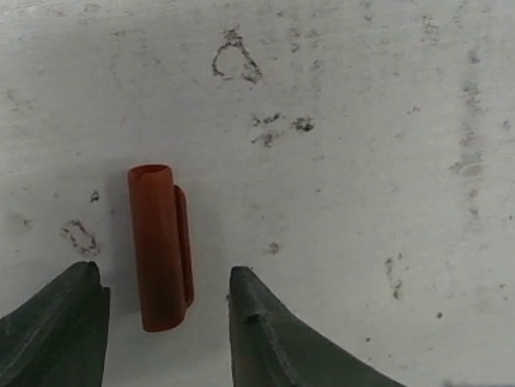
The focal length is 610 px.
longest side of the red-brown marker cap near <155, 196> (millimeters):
44
